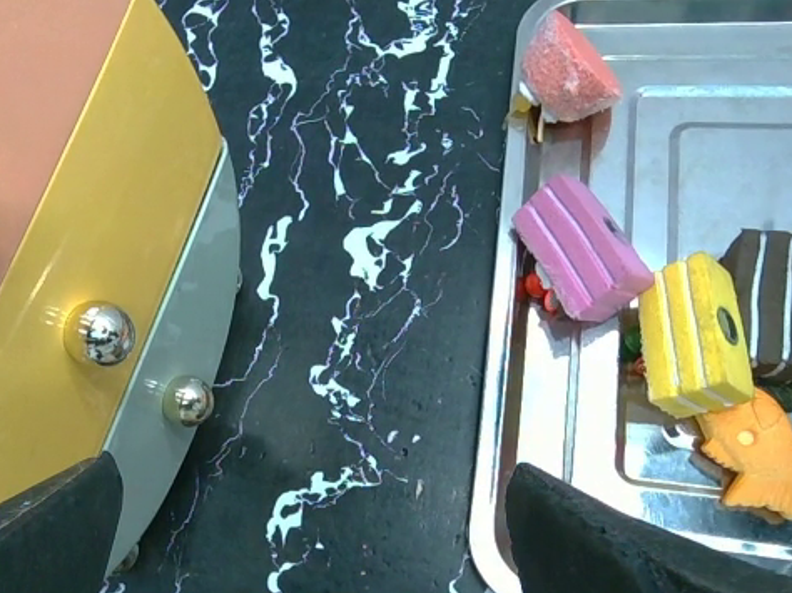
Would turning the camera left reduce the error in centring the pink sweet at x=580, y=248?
No

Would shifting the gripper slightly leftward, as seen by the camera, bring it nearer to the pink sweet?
No

